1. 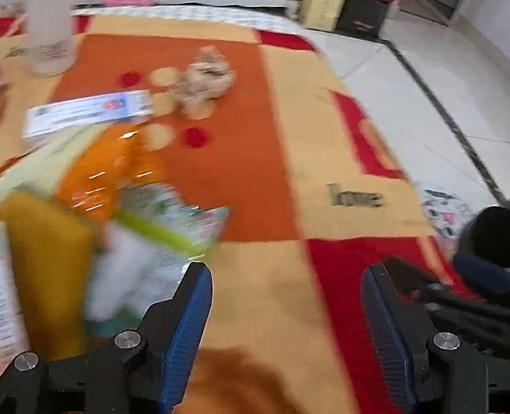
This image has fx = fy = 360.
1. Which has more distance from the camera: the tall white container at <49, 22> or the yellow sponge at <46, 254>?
tall white container
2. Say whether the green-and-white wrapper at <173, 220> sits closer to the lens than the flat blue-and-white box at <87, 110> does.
Yes.
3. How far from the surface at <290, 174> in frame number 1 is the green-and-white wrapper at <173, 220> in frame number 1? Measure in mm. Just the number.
146
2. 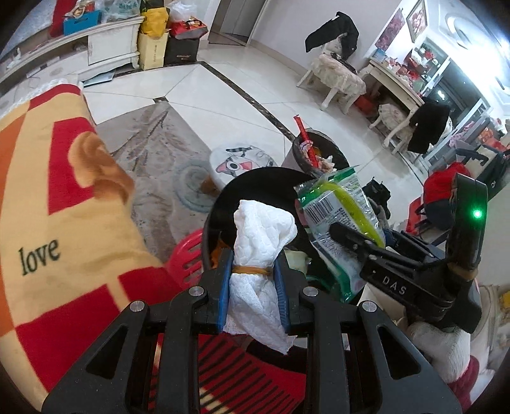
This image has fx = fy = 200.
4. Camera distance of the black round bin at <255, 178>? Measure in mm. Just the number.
233
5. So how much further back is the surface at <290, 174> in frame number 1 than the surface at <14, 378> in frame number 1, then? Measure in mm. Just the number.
279
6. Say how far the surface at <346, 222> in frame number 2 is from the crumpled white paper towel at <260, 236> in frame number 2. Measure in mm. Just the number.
109
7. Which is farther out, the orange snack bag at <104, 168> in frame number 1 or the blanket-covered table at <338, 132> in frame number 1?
blanket-covered table
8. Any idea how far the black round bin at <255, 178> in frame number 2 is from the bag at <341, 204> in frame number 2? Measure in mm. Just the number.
104
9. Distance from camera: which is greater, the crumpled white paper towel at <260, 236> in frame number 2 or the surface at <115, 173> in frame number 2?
surface at <115, 173> in frame number 2
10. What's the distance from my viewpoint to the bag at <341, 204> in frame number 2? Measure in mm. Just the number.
181
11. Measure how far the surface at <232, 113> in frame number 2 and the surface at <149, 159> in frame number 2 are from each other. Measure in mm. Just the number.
596
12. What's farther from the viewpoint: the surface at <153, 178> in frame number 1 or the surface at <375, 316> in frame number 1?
surface at <153, 178> in frame number 1
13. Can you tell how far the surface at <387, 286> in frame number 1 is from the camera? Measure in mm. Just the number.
100
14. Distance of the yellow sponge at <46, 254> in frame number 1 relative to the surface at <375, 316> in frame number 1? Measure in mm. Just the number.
157
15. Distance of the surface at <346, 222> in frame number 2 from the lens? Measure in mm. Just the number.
177
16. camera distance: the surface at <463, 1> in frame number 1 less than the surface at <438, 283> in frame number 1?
No.
